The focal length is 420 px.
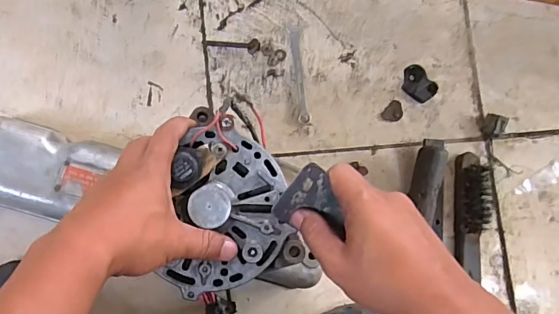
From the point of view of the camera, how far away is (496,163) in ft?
2.221

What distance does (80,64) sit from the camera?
56.9cm

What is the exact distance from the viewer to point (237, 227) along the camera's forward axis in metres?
0.348

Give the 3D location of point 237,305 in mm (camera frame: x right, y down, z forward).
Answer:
(-58, 203, 564)

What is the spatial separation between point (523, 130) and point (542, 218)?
5.22 inches

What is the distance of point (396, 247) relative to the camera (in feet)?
0.914

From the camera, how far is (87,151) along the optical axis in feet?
1.613

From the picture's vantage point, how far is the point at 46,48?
0.562 metres

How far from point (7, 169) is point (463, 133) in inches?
24.60

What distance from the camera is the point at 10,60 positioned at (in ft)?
1.802

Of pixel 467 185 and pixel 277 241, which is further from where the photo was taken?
pixel 467 185

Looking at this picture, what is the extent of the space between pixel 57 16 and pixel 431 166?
551 mm

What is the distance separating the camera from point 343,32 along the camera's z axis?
65.8cm

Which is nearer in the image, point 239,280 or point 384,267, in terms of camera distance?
point 384,267

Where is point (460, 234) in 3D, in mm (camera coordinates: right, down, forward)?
(252, 112, 637)

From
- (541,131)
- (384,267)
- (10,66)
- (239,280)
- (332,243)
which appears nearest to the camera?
(384,267)

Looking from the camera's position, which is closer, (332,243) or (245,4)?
(332,243)

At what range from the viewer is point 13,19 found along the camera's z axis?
557mm

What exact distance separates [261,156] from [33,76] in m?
0.395

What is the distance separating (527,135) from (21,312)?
0.713m

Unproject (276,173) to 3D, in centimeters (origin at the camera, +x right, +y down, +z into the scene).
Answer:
(-0.4, 1.5, 36.1)

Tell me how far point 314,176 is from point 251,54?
1.112ft

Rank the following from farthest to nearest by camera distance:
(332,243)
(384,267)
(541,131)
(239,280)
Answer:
(541,131), (239,280), (332,243), (384,267)
